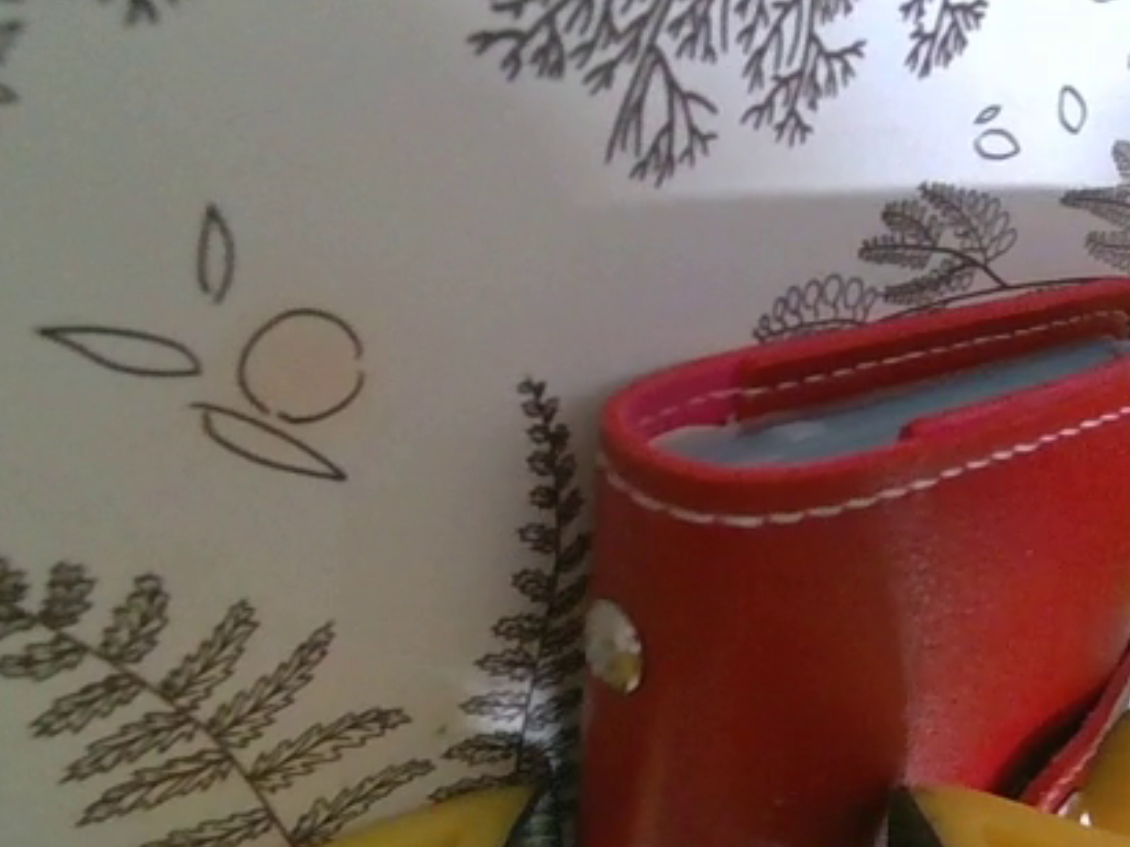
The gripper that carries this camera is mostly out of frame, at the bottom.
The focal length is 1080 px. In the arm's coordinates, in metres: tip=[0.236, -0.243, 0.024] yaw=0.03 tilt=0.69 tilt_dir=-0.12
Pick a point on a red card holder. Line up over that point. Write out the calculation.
Red card holder: pixel (820, 633)
Where the gripper would land: (725, 833)
Gap right in the image: about 0.002 m
Gap up in the image: about 0.027 m
Image right, in the arm's axes = (cos(yaw), sin(yaw)) = (cos(0.03), sin(0.03)) = (1.000, 0.030)
Image up, in the arm's axes = (-sin(yaw), cos(yaw)) = (-0.030, 1.000)
Move = gap right * image right + gap up * image up = 0.002 * (1.000, 0.030) + 0.027 * (-0.030, 1.000) = (0.001, 0.027) m
Target = tip + move = (0.236, -0.243) + (0.001, 0.027) = (0.237, -0.216) m
Distance to move = sqrt(0.001^2 + 0.027^2) = 0.027 m
Lined up before moving (within 0.02 m)? 0.027 >= 0.02, so no
